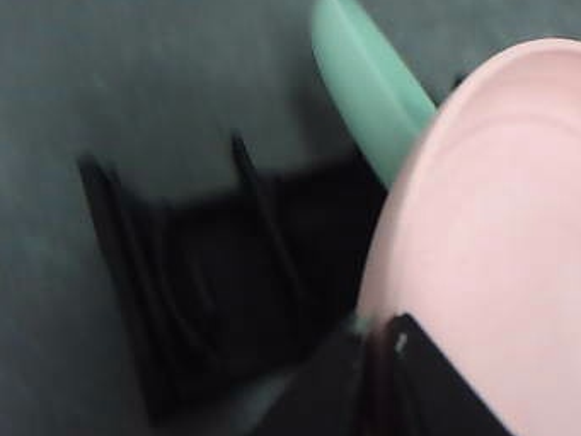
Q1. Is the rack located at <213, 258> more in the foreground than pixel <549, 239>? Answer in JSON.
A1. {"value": false}

